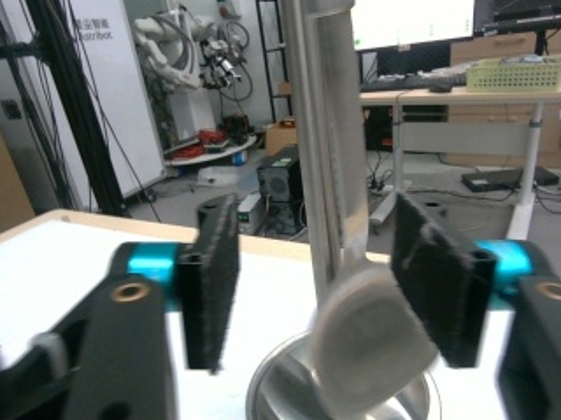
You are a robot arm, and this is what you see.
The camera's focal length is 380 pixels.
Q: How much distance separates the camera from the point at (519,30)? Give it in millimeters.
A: From the viewpoint of this photo, the point at (519,30) is 1481 mm away.
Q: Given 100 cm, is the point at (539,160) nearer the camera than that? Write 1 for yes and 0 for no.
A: 0
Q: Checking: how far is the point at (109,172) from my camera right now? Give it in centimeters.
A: The distance from the camera to the point at (109,172) is 149.6 cm.
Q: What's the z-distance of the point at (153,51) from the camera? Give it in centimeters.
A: In camera coordinates, the point at (153,51) has a depth of 275.8 cm.
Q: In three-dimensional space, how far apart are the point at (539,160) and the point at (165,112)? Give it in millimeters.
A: The Euclidean distance from the point at (539,160) to the point at (165,112) measures 2657 mm.
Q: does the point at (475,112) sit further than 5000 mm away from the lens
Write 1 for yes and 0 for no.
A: 0
